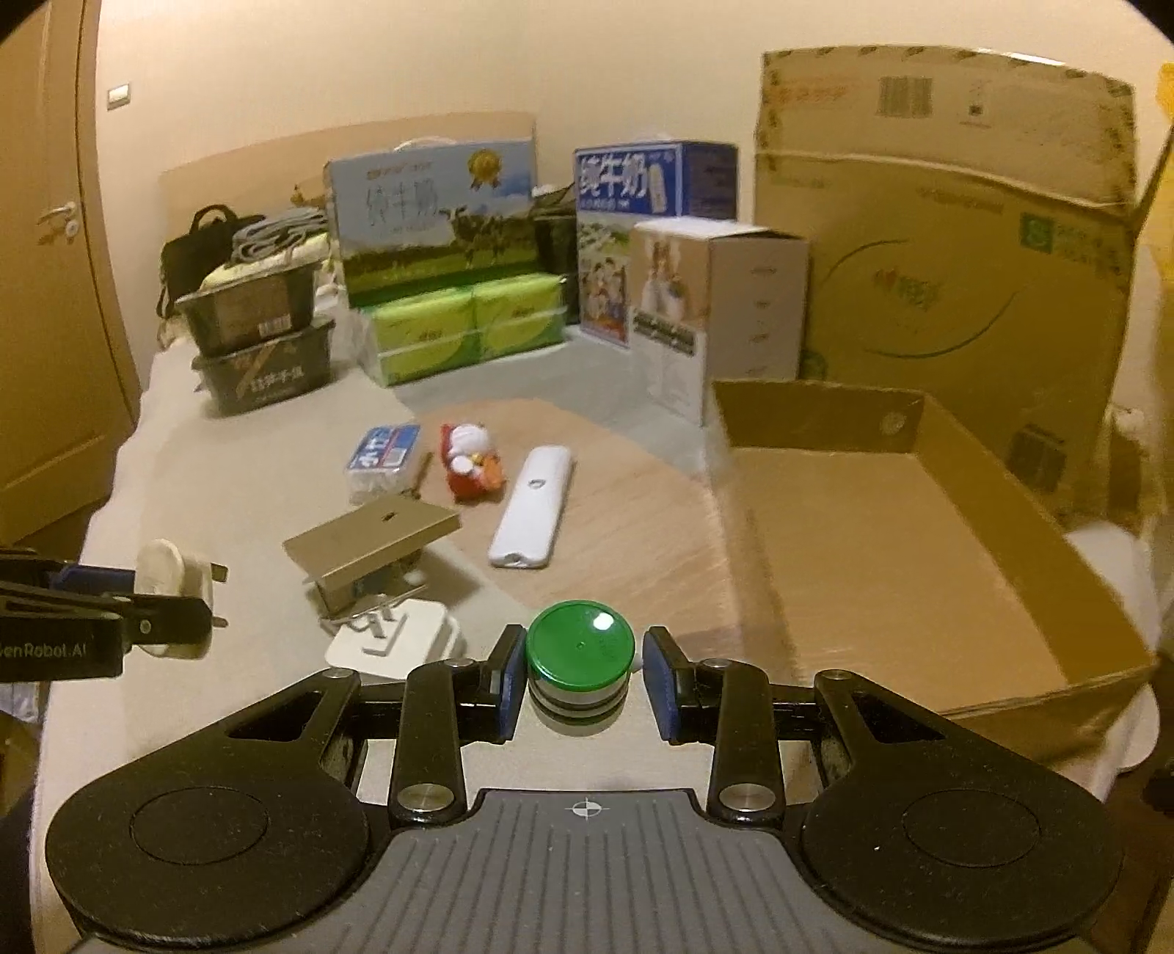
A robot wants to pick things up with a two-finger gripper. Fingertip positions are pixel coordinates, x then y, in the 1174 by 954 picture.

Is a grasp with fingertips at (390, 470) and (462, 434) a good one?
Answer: No

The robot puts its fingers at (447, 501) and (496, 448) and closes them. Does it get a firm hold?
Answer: Yes

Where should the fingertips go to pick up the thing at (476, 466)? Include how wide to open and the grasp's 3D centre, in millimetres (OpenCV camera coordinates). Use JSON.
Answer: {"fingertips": [[432, 478], [509, 460]], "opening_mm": 64, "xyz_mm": [-90, -32, 430]}

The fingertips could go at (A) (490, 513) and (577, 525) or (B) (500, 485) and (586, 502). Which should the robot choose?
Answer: A

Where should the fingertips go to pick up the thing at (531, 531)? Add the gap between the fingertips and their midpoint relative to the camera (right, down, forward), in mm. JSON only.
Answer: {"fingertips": [[505, 503], [572, 511]], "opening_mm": 51, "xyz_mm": [-34, -1, 396]}

